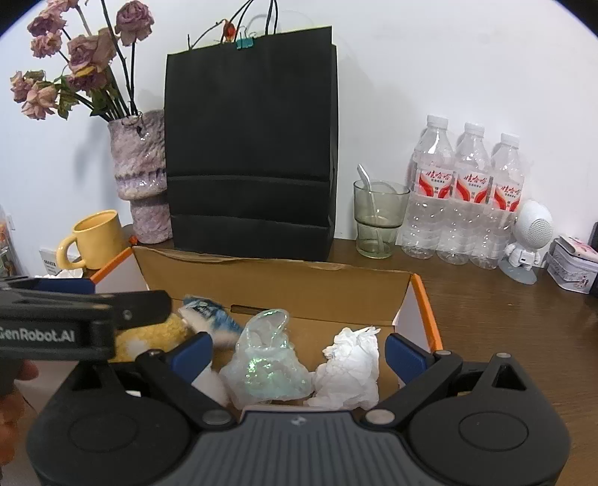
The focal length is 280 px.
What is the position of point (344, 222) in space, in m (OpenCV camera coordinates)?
(0.077, -0.081, 0.473)

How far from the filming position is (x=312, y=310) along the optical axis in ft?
0.97

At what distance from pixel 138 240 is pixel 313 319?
385 mm

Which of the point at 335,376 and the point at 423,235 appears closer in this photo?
the point at 335,376

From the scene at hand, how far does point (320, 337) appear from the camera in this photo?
28.0 cm

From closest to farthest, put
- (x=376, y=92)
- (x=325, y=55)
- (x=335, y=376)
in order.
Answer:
(x=335, y=376) < (x=325, y=55) < (x=376, y=92)

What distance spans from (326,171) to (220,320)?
0.21 meters

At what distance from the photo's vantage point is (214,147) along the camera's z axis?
13.62 inches

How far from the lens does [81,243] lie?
0.36m

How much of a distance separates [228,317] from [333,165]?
0.750 ft

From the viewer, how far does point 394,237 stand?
1.328 ft

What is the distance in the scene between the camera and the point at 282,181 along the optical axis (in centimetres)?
34.7

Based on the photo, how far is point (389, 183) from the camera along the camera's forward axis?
42.6 cm

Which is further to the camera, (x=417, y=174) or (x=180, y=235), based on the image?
(x=180, y=235)

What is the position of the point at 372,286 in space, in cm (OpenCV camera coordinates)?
(7.1, 1.7, 26.6)

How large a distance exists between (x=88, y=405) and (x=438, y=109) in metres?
0.49

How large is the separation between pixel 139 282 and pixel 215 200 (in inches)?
6.22

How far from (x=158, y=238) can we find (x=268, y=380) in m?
0.40

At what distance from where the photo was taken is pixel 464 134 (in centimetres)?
33.6

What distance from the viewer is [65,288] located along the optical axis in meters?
0.16

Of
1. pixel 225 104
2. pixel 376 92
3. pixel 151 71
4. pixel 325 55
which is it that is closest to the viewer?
pixel 325 55

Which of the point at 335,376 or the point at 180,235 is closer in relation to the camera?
the point at 335,376

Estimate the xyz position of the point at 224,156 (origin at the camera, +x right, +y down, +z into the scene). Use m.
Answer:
(-0.103, -0.154, 0.350)
